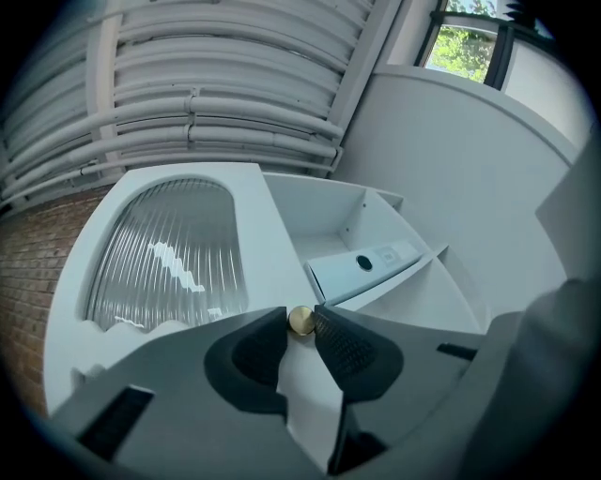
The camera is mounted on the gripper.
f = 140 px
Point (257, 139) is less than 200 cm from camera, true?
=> yes
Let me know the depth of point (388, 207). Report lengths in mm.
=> around 451 mm
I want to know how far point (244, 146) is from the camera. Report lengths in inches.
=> around 34.1 in
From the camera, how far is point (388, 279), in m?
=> around 0.222 m
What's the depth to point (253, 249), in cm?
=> around 14.3 cm
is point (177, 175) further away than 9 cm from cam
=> yes
